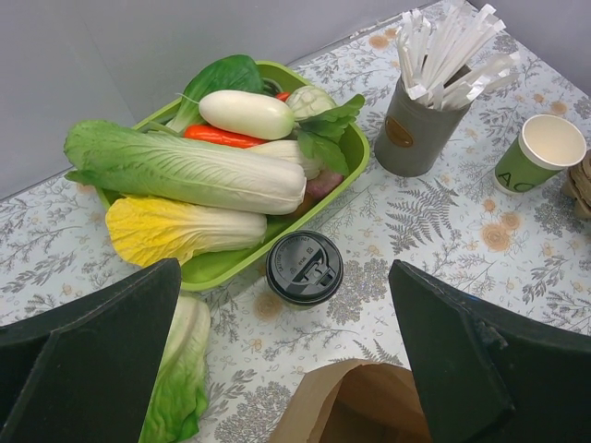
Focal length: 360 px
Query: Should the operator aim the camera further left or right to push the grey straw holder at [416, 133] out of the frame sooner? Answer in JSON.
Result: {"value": "left"}
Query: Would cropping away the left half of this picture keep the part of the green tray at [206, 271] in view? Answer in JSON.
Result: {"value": "no"}
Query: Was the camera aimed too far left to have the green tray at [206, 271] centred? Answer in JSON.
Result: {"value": "no"}
